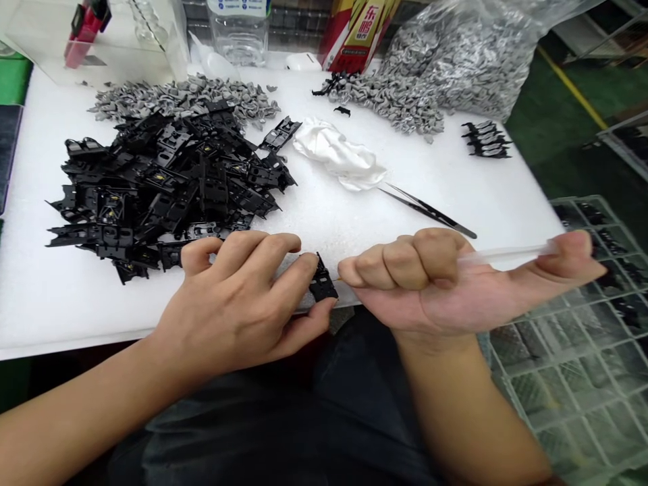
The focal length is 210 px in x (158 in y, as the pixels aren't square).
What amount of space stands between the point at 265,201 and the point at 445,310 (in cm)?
17.8

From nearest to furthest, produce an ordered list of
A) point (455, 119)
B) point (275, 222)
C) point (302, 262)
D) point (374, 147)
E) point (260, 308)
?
point (260, 308) → point (302, 262) → point (275, 222) → point (374, 147) → point (455, 119)

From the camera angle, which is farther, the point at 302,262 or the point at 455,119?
the point at 455,119

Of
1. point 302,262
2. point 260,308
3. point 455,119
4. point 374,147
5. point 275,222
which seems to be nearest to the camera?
point 260,308

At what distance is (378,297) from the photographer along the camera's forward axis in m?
0.187

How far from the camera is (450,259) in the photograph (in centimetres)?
14.3

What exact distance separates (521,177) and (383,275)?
30.6 cm

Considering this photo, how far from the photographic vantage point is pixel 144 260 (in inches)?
5.86

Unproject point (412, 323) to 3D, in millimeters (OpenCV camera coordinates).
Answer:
(65, 81, 177)

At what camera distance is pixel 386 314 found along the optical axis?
0.186 m

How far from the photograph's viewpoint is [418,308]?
0.172 meters

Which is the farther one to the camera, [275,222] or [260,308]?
[275,222]

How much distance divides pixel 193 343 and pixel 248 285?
0.207 ft

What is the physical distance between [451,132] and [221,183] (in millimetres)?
320

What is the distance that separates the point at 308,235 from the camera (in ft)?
0.706

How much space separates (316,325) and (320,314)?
0.011m

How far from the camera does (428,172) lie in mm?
289

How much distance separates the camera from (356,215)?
0.788ft

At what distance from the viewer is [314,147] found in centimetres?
22.5

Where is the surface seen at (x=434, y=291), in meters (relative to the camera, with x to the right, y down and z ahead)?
(0.076, 0.046, 0.168)

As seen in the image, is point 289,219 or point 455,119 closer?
point 289,219

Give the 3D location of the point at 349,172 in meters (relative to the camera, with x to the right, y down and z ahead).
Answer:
(0.024, -0.098, 0.234)

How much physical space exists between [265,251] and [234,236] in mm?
23
